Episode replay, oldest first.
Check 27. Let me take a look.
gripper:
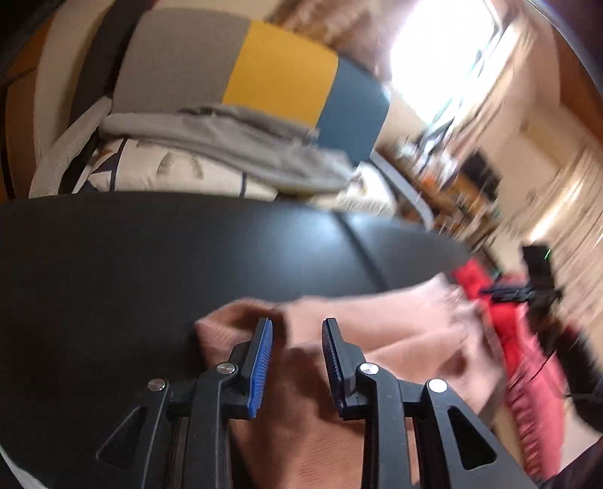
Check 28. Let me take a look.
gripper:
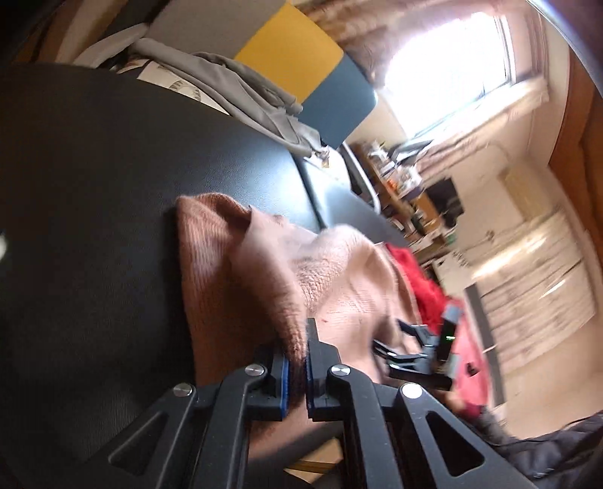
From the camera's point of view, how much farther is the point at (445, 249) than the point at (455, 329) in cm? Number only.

271.1

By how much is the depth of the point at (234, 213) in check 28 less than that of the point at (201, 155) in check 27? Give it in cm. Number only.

27.7

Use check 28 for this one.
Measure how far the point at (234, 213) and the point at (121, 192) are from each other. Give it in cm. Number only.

12.5

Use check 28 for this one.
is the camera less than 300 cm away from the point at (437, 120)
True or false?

True

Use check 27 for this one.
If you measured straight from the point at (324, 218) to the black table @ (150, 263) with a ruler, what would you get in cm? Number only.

30.3

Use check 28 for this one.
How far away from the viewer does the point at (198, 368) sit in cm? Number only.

15.3

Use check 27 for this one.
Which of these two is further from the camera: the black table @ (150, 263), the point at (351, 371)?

black table @ (150, 263)

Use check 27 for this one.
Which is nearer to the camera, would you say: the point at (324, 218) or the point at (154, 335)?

point at (154, 335)

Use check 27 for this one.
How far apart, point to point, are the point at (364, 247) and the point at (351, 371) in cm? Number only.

36.1

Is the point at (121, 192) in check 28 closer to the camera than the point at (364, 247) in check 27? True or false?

True

